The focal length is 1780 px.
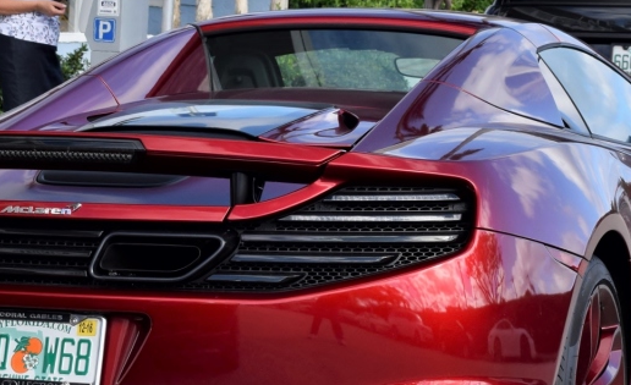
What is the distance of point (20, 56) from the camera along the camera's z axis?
9.97 metres

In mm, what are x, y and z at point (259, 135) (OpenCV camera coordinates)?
(-129, -134, 4150)

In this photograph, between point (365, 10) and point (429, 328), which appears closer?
point (429, 328)

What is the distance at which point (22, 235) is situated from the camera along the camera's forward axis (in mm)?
3839

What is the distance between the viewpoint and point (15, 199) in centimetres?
392

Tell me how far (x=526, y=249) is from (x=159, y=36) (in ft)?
6.58

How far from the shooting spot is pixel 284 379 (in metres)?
3.65

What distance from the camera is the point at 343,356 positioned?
364 cm

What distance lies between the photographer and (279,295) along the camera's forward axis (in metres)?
3.66

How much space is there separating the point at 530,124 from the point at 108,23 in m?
8.87

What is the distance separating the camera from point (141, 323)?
3.73m

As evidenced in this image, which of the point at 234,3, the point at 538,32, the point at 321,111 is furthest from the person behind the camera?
the point at 234,3

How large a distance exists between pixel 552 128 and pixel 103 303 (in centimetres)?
143

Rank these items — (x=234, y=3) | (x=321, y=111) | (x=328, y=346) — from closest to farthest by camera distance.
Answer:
1. (x=328, y=346)
2. (x=321, y=111)
3. (x=234, y=3)

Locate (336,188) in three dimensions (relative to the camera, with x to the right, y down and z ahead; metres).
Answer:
(0.05, -0.01, 3.73)

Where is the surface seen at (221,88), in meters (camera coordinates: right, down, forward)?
(-0.27, -0.31, 5.25)

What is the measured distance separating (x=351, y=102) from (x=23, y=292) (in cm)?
144

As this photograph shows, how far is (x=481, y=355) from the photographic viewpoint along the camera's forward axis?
12.1 feet

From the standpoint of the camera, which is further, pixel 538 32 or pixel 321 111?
pixel 538 32

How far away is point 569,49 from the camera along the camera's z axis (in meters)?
5.33

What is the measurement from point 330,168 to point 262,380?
46cm

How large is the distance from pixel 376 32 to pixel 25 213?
65.2 inches
